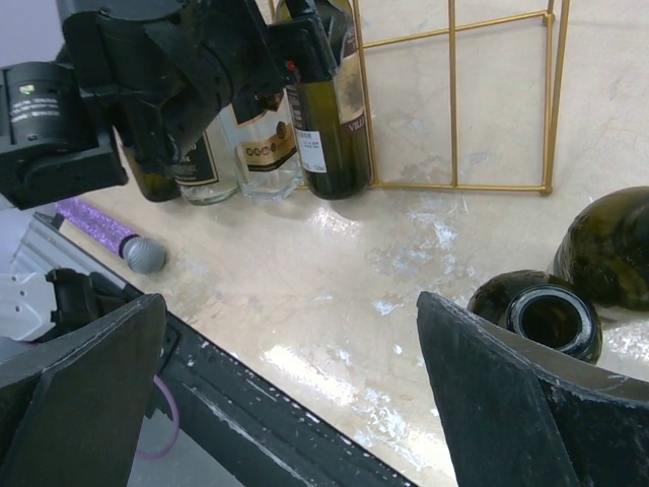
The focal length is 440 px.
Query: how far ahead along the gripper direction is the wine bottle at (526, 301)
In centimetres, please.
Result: 2.0
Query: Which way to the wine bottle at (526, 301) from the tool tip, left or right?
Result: right
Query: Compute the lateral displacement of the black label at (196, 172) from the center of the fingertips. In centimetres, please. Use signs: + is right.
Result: -11.1
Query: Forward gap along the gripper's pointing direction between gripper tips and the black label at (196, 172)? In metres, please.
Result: 0.341
